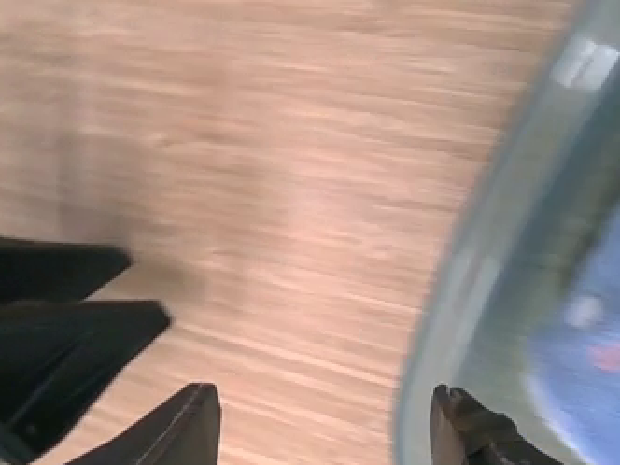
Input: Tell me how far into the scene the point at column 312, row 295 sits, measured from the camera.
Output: about 31.7 centimetres
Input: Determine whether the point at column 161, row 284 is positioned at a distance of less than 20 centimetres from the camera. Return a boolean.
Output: false
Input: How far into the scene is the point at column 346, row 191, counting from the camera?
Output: about 29.9 centimetres
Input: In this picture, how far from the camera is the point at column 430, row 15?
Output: about 26.9 centimetres
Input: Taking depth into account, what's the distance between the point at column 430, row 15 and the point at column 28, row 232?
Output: about 22.9 centimetres
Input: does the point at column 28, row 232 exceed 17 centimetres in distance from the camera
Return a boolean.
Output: true
